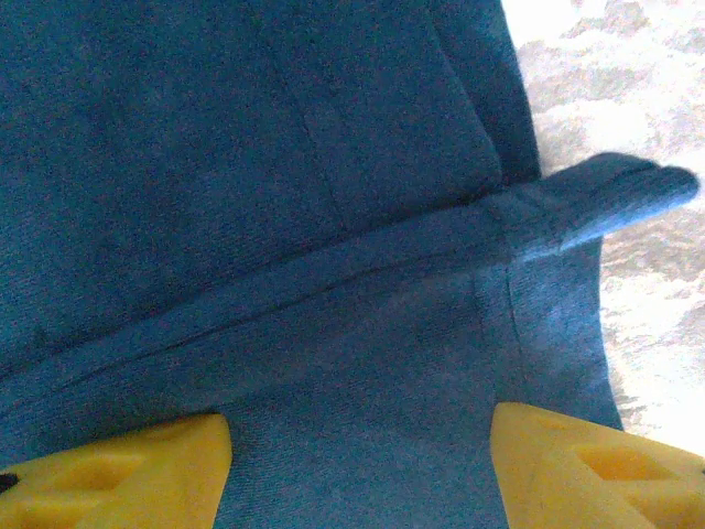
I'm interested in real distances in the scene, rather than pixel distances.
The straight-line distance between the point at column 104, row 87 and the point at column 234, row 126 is 2 cm.
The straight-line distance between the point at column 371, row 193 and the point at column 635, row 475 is 6 cm.
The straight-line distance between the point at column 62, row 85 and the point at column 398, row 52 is 5 cm.
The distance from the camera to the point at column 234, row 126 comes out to 7 cm.
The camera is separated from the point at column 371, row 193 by 7 cm.
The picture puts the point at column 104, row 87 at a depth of 6 cm.
